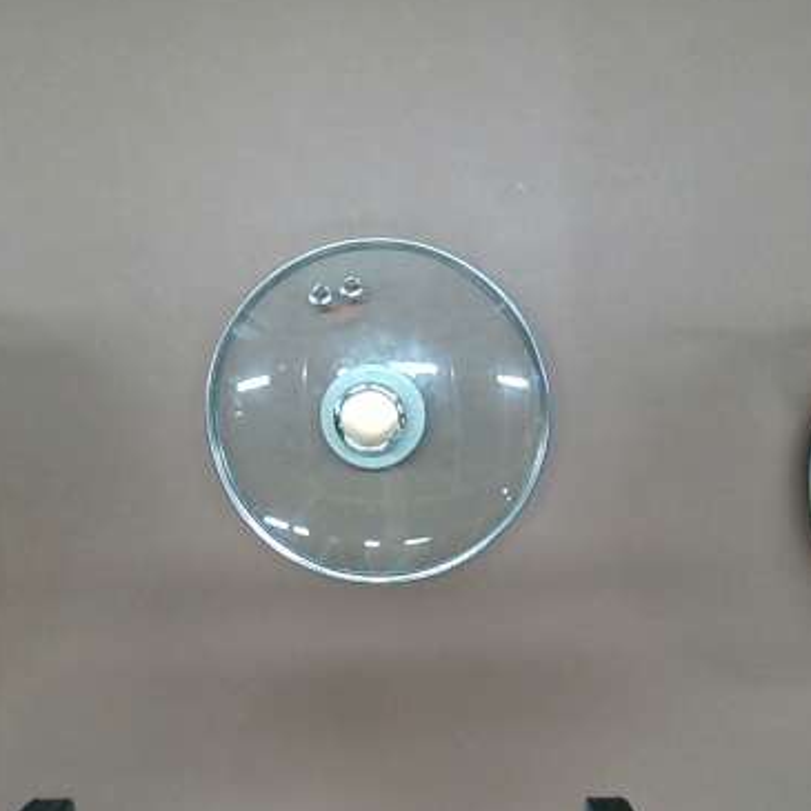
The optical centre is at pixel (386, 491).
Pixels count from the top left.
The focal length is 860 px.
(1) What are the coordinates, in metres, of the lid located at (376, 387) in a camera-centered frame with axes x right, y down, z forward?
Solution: -0.007, -0.070, 0.576
